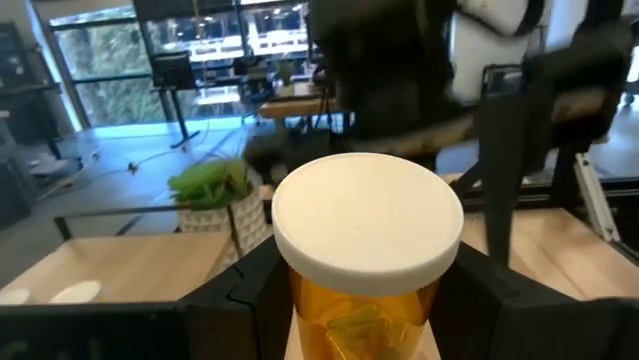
which of the potted plant @ (214,186) and the white cap @ (369,213) does the camera see from farther away
=> potted plant
Estimate the white cap @ (369,213)'s real width, not how big it looks in the image. Give it in centimetres. A rough figure will do. Number only.
=> 4
